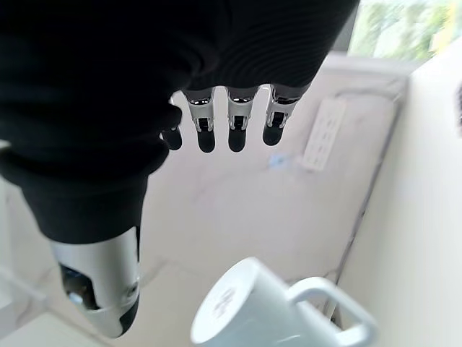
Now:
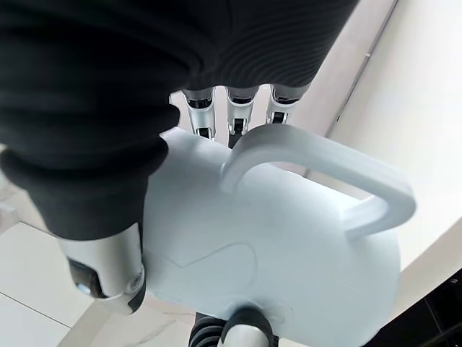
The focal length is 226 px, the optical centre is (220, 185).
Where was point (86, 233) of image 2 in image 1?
on the gripper
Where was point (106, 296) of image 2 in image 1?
on the gripper
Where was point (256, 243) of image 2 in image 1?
out of view
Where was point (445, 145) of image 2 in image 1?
out of view
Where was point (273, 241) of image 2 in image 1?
out of view
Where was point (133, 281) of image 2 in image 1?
on the gripper
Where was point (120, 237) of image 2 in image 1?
on the gripper
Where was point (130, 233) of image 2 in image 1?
on the gripper
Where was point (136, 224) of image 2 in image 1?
on the gripper
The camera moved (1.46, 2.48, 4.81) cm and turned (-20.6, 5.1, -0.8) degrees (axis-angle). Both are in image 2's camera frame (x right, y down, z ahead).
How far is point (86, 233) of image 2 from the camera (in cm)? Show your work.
Match in image 1: it moves with the camera, so can't triangulate
Depth by eye ≈ 6.6 cm
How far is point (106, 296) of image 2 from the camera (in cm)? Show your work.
Match in image 1: it moves with the camera, so can't triangulate
Depth by eye ≈ 8.2 cm
